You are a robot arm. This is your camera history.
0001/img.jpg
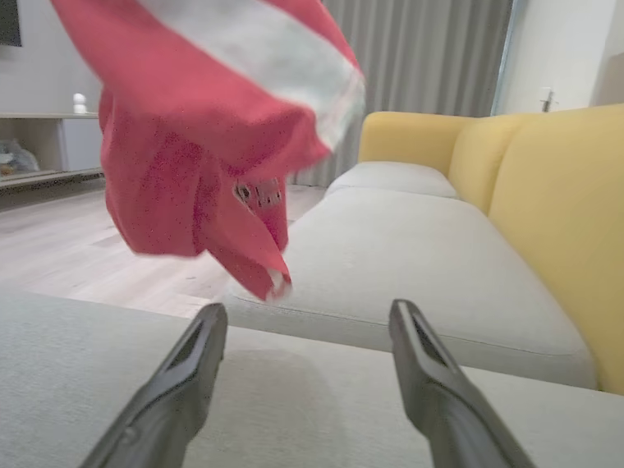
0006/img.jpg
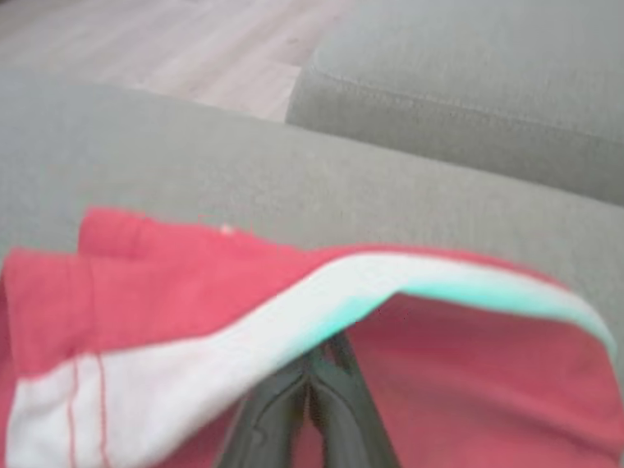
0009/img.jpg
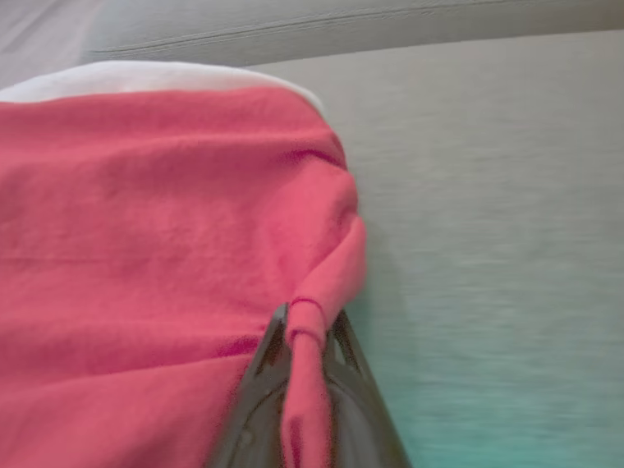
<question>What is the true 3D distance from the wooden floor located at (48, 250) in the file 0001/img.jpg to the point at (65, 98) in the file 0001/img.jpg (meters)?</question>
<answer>The distance is about 1.72 m.</answer>
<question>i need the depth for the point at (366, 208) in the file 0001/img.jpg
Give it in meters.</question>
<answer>Approximately 1.13 m.</answer>
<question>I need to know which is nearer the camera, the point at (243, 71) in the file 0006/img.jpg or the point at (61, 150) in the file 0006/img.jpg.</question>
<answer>The point at (61, 150) in the file 0006/img.jpg is closer to the camera.</answer>
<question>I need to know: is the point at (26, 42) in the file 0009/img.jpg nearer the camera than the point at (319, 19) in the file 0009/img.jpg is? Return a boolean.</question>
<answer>false</answer>
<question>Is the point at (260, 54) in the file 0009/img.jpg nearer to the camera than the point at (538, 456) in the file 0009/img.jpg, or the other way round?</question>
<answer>The point at (538, 456) in the file 0009/img.jpg is closer.</answer>
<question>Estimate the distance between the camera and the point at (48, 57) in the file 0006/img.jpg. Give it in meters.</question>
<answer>About 1.33 m from the camera.</answer>
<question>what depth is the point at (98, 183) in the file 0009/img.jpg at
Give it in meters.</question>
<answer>It's roughly 0.18 m from the lens.</answer>
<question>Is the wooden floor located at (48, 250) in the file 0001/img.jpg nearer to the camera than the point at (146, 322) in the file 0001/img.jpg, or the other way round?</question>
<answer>The point at (146, 322) in the file 0001/img.jpg sits closer.</answer>
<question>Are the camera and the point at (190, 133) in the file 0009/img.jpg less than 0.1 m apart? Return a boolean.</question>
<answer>false</answer>
